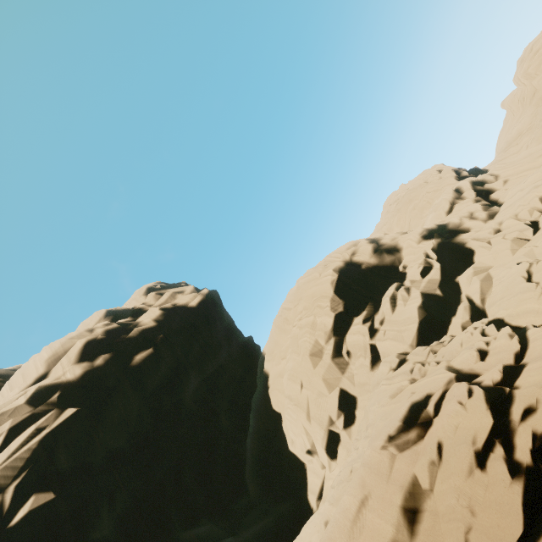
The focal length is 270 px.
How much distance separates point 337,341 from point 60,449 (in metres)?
19.0

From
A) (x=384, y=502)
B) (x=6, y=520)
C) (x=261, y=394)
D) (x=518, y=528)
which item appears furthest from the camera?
(x=261, y=394)

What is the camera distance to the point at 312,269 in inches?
949

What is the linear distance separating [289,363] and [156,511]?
12.0 metres

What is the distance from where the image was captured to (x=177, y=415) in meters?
22.7

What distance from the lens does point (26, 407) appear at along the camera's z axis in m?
19.1

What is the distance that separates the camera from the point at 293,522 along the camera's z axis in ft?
47.8

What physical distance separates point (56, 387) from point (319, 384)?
2012cm

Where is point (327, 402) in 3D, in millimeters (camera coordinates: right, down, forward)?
(3151, 7369, 15164)

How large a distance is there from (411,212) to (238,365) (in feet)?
102

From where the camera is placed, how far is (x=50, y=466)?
16.6 m

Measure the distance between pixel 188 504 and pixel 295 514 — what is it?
7.33m

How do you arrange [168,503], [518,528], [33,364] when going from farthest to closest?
[33,364] > [168,503] > [518,528]

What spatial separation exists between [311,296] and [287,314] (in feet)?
11.8

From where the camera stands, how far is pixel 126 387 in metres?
22.3

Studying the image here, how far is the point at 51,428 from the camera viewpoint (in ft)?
58.0

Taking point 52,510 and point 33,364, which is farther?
point 33,364

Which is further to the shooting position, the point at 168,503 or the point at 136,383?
the point at 136,383

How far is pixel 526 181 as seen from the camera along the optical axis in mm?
24016

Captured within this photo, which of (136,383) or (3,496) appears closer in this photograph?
(3,496)

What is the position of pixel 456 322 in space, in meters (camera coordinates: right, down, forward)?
(9.51, 2.63, 13.92)

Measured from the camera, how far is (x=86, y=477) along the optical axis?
16.7m

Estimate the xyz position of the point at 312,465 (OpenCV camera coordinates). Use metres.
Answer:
(2.41, 11.39, 15.88)
